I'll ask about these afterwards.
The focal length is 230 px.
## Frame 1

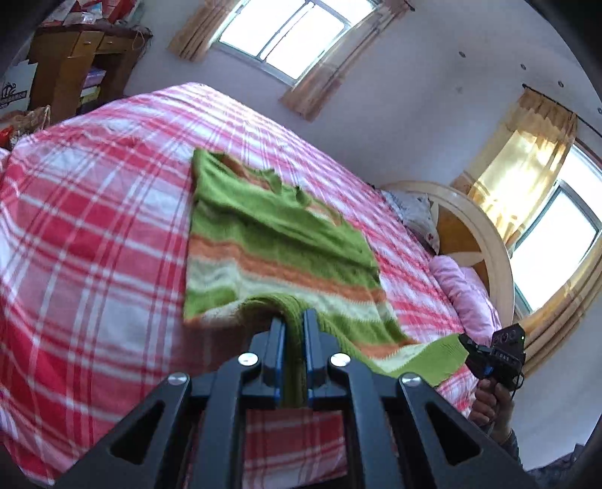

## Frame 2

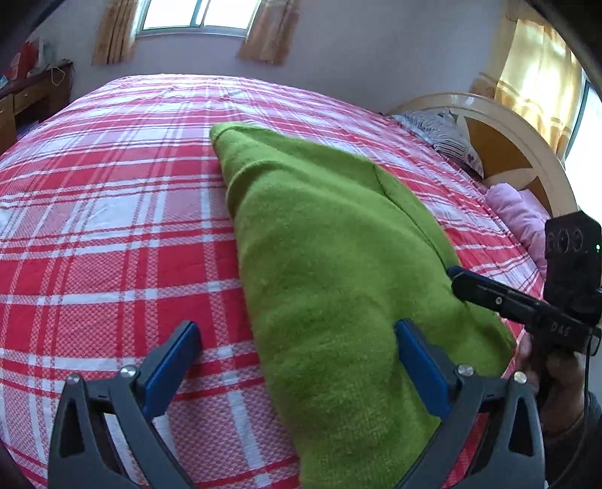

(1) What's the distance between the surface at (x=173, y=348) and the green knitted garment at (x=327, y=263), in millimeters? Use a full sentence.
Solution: The distance of the surface at (x=173, y=348) from the green knitted garment at (x=327, y=263) is about 80 millimetres.
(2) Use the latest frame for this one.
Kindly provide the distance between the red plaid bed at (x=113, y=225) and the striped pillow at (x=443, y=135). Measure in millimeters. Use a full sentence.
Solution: From the red plaid bed at (x=113, y=225) to the striped pillow at (x=443, y=135) it is 1339 millimetres.
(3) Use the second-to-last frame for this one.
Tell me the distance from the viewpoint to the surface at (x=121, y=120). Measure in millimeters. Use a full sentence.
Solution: The depth of the surface at (x=121, y=120) is 289 millimetres.
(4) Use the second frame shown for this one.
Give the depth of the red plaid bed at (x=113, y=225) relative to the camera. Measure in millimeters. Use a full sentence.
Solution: The distance from the camera to the red plaid bed at (x=113, y=225) is 132 millimetres.
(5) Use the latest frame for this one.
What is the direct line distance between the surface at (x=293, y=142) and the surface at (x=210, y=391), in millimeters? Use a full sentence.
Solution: Between the surface at (x=293, y=142) and the surface at (x=210, y=391), the distance is 218 millimetres.
